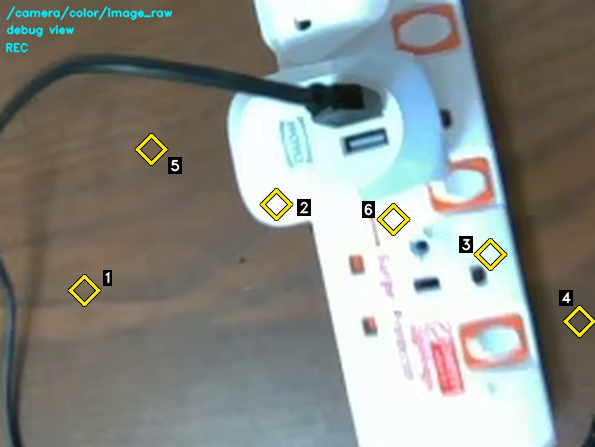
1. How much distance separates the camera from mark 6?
Close to 27.8 centimetres.
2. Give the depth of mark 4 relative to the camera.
It's about 29.3 centimetres away.
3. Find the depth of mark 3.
I'd say 27.6 centimetres.
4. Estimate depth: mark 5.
About 32.8 centimetres from the camera.
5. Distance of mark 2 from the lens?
The camera is 25.9 centimetres from mark 2.
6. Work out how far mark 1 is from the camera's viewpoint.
About 34.0 centimetres.
